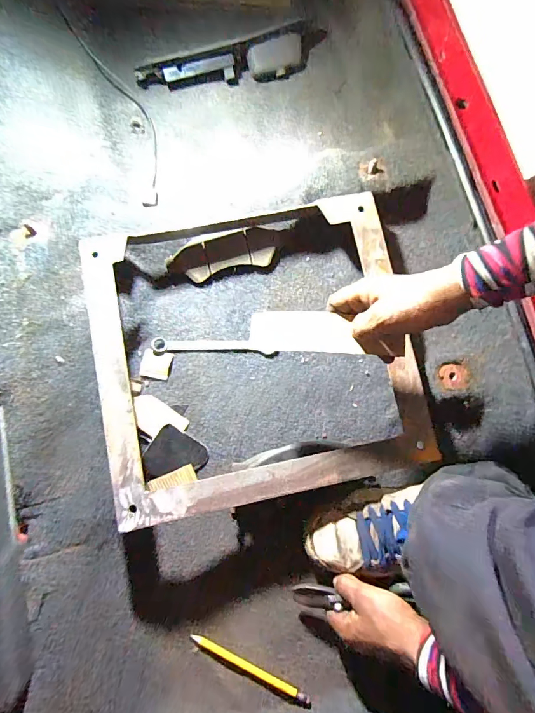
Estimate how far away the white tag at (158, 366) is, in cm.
53.0
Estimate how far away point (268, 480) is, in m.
0.459
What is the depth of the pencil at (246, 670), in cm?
47.8
